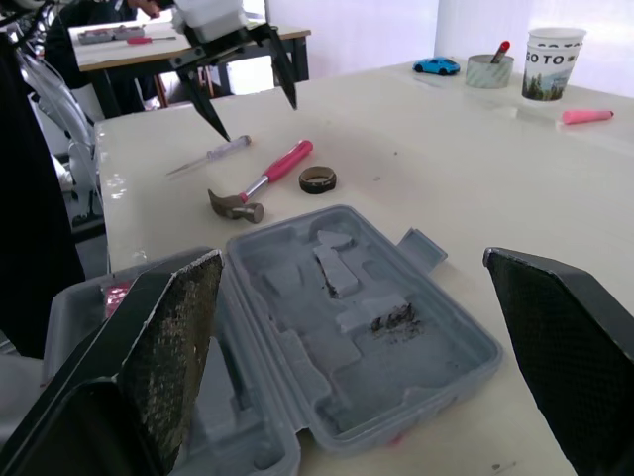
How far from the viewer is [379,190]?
42.5 cm

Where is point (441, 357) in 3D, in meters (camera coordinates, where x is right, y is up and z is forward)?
(0.074, -0.072, 0.235)

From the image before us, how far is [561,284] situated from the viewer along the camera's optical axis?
7.0 centimetres

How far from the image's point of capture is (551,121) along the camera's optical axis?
22.81 inches

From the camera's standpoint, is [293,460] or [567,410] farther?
[293,460]

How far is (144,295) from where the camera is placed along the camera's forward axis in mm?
68

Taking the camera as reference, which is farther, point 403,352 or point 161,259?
point 161,259

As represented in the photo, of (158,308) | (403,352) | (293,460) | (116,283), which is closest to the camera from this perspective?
(158,308)

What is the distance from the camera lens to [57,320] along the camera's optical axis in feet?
0.906

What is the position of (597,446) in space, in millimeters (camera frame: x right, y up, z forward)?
(45, -33, 62)

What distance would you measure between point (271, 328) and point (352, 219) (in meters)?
0.133

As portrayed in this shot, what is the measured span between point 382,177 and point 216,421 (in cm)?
32.4

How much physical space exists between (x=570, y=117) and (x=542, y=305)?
59.1cm

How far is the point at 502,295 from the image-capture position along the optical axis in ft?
0.301

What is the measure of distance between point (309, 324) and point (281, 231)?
10.6 cm

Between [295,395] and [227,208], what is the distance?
0.227m

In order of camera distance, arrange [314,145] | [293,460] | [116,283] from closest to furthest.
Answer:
1. [293,460]
2. [116,283]
3. [314,145]

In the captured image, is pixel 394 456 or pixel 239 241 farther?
pixel 239 241

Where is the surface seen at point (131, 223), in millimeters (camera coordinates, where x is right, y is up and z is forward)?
(-198, 16, 409)

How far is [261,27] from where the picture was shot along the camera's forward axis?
36.8cm

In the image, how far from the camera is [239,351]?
24.1cm

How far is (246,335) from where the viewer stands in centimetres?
24.8
